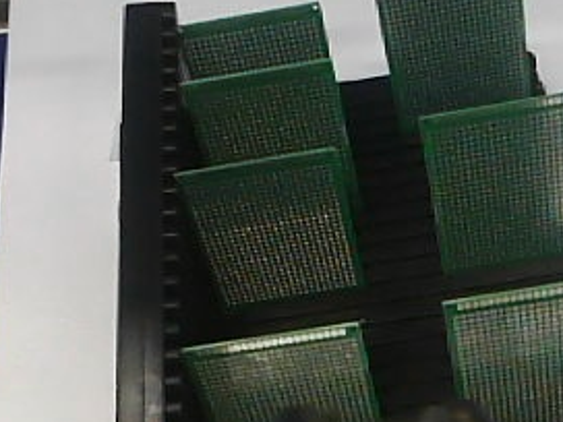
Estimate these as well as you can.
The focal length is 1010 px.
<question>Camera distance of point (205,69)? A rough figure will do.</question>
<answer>It's roughly 432 millimetres from the lens.</answer>
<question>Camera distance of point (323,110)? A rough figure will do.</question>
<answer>It's roughly 408 millimetres from the lens.</answer>
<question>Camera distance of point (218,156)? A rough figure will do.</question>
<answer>It's roughly 425 millimetres from the lens.</answer>
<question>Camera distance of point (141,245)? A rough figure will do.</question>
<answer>It's roughly 359 millimetres from the lens.</answer>
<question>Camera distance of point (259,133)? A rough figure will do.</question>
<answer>It's roughly 417 millimetres from the lens.</answer>
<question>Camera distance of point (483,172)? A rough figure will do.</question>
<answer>It's roughly 381 millimetres from the lens.</answer>
